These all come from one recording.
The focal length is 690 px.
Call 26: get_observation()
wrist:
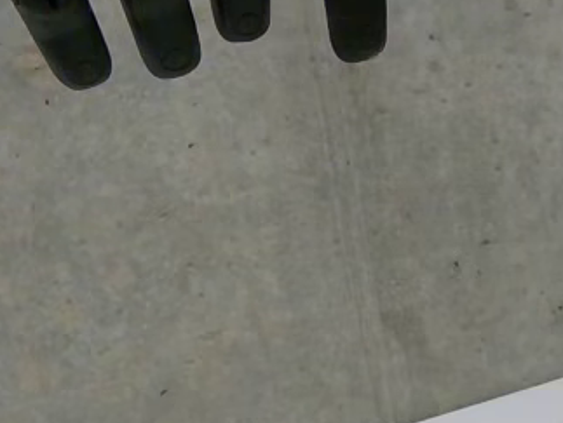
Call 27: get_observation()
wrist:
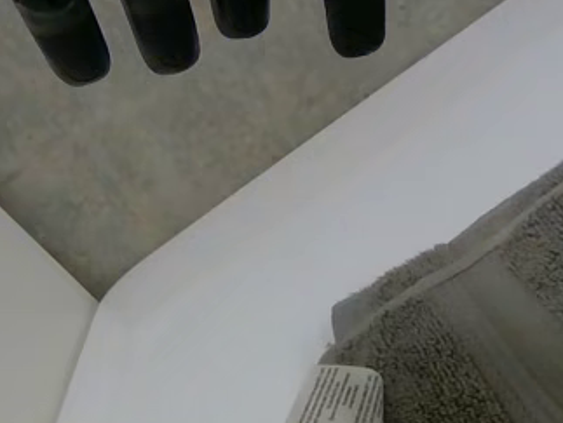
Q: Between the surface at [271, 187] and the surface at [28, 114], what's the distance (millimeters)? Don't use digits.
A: two hundred twenty-six millimetres
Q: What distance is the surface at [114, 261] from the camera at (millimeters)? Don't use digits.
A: seven hundred five millimetres
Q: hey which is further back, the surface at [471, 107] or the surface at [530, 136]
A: the surface at [471, 107]
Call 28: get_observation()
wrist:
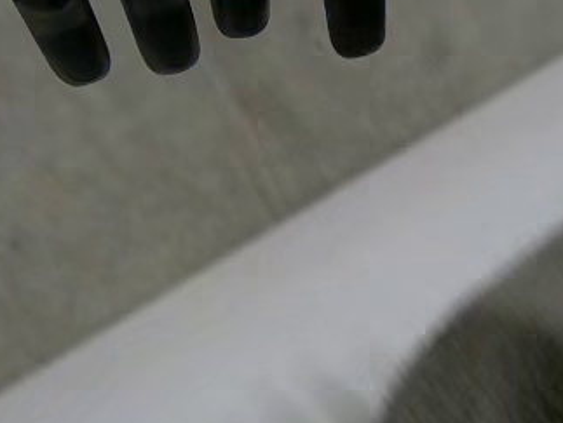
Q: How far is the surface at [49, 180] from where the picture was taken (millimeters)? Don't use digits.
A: five hundred eighty-seven millimetres
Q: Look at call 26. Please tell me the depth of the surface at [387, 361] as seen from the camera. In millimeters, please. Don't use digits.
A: six hundred seventy-six millimetres
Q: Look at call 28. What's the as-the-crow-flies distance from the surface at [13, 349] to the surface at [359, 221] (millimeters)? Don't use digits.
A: three hundred nine millimetres
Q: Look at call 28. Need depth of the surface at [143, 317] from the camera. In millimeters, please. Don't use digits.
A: five hundred ninety-two millimetres
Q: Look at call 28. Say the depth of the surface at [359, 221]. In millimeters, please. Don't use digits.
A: five hundred fifty-one millimetres
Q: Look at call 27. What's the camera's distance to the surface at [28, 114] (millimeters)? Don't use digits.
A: six hundred fifty millimetres
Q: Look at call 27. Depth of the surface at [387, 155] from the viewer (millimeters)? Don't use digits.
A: five hundred two millimetres
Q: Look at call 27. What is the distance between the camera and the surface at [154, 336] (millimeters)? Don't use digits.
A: five hundred eight millimetres
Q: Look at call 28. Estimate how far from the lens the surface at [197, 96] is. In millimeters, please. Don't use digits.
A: six hundred ten millimetres
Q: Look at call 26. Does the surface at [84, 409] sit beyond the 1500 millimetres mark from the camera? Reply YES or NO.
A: NO
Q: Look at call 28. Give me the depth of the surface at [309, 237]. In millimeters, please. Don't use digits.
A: five hundred seventy-three millimetres
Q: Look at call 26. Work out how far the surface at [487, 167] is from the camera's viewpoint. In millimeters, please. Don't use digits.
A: six hundred eighty-three millimetres
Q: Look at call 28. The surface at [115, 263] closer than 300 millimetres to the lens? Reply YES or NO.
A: NO
